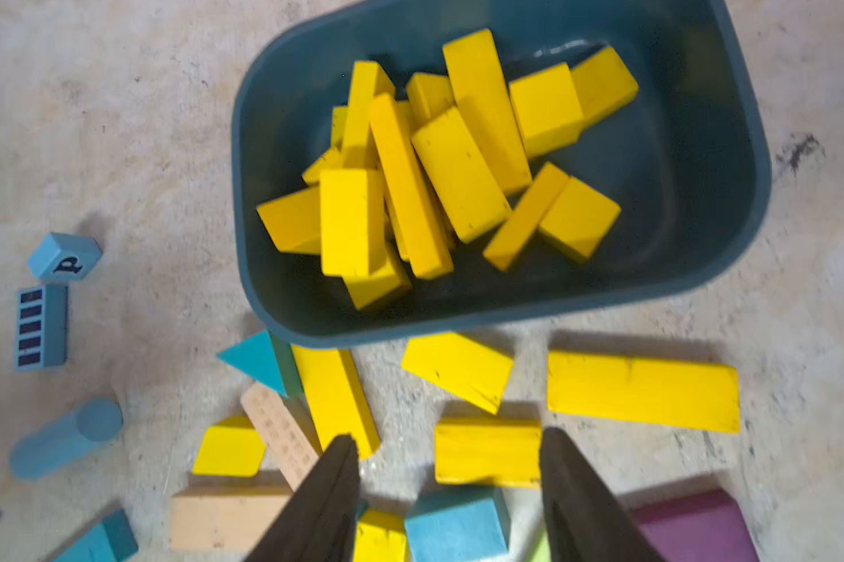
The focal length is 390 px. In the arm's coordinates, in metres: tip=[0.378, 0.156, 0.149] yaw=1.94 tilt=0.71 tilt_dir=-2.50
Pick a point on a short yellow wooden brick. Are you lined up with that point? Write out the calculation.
Short yellow wooden brick: at (485, 452)
Where the gripper would land if it went straight down: (495, 393)
Error right in the image ≈ -0.007 m
Error up in the image ≈ -0.028 m
Image right, in the arm's axes = (cos(yaw), sin(yaw)) = (cos(1.94), sin(1.94)) = (-0.361, 0.933)
Image up, in the arm's axes = (-sin(yaw), cos(yaw)) = (-0.933, -0.361)
Move = error right × image right + error up × image up = -0.007 × (-0.361, 0.933) + (-0.028) × (-0.933, -0.361) = (0.029, 0.004) m
Target = tip + move = (0.378, 0.156) + (0.029, 0.004) = (0.407, 0.160) m
Distance to move = √(0.029² + 0.004²) = 0.029 m
Lined up (within 0.02 m)? 0.029 ≥ 0.02, so no
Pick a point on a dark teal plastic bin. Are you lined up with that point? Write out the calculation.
Dark teal plastic bin: at (726, 85)
Where the gripper would land if it went straight down: (495, 393)
Error right in the image ≈ 0.107 m
Error up in the image ≈ 0.129 m
Image right, in the arm's axes = (cos(yaw), sin(yaw)) = (cos(1.94), sin(1.94)) = (-0.361, 0.933)
Image up, in the arm's axes = (-sin(yaw), cos(yaw)) = (-0.933, -0.361)
Move = error right × image right + error up × image up = 0.107 × (-0.361, 0.933) + 0.129 × (-0.933, -0.361) = (-0.159, 0.053) m
Target = tip + move = (0.378, 0.156) + (-0.159, 0.053) = (0.219, 0.209) m
Distance to move = √((-0.159)² + 0.053²) = 0.168 m
Lined up (within 0.02 m)? 0.168 ≥ 0.02, so no
